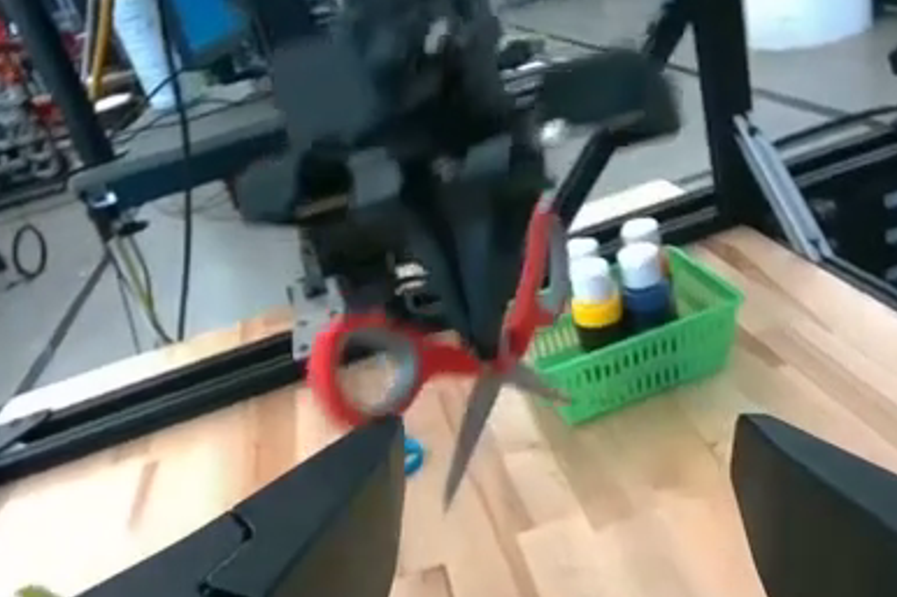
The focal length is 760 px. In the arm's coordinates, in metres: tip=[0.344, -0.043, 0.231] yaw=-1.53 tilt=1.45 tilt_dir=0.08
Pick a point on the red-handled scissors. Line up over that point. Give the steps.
Red-handled scissors: at (428, 358)
Where the gripper would land: below the image
Error right in the image ~ -0.057 m
Error up in the image ~ 0.149 m
Image right, in the arm's axes = (cos(yaw), sin(yaw)) = (cos(-1.53), sin(-1.53)) = (0.041, -0.999)
Image up, in the arm's axes = (-sin(yaw), cos(yaw)) = (0.999, 0.041)
Move = error right * image right + error up * image up = -0.057 * (0.041, -0.999) + 0.149 * (0.999, 0.041) = (0.147, 0.063) m
Goal = tip + move = (0.344, -0.043) + (0.147, 0.063) = (0.491, 0.020) m
Length of the move = sqrt(0.147**2 + 0.063**2) = 0.160 m
Lined up before moving (within 0.02 m)? 0.160 >= 0.02, so no
